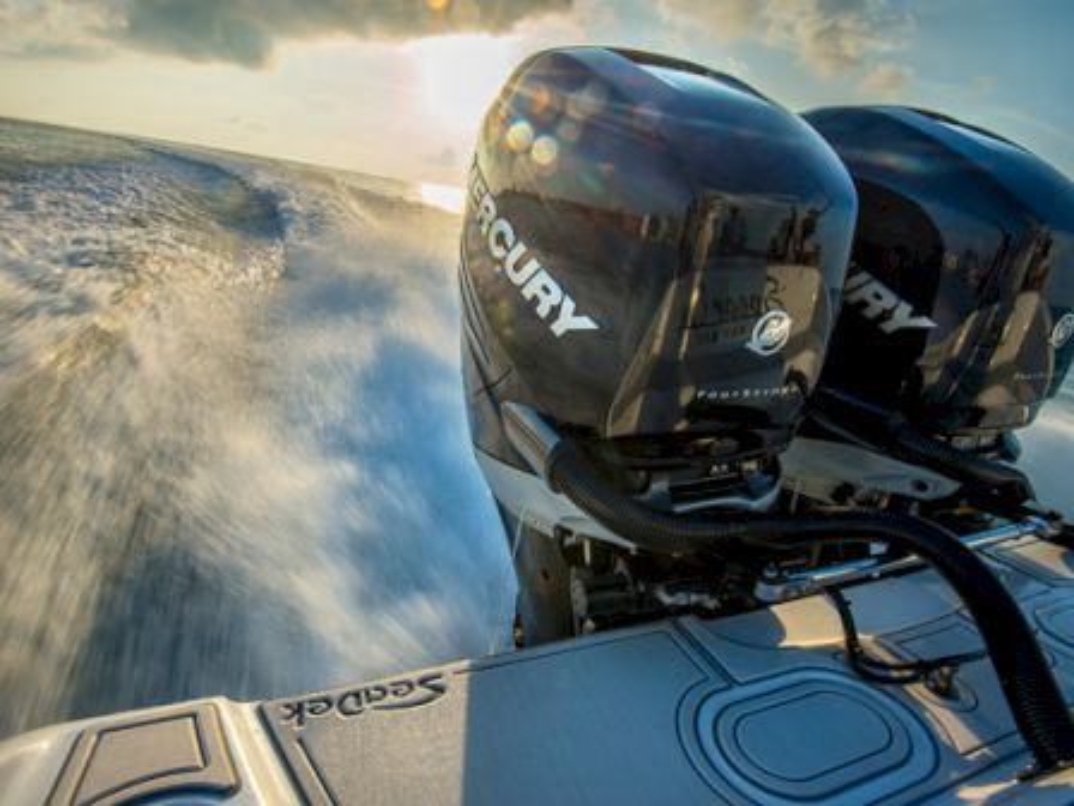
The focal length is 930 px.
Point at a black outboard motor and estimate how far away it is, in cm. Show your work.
Pixel: (643, 298)
Edge pixels: (590, 620), (672, 63)
Size in the image = sqrt((672 - 590)^2 + (620 - 63)^2) = 563 px
Real size: about 88.4 cm
Depth = focal length * real size / size in the image = 930 * 88.4 / 563 = 146.0 cm
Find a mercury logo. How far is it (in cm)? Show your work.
Pixel: (523, 265)
Edge pixels: (471, 173), (571, 329)
Size in the image = sqrt((571 - 471)^2 + (329 - 173)^2) = 185 px
Real size: about 30.9 cm
Depth = focal length * real size / size in the image = 930 * 30.9 / 185 = 155.3 cm
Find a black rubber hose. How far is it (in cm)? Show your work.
Pixel: (960, 464)
Edge pixels: (890, 432), (1034, 495)
Size in the image = sqrt((1034 - 890)^2 + (495 - 432)^2) = 157 px
Real size: about 32.1 cm
Depth = focal length * real size / size in the image = 930 * 32.1 / 157 = 190.1 cm
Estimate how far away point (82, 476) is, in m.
2.043
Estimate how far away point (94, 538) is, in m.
1.887
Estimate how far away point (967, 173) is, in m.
2.001
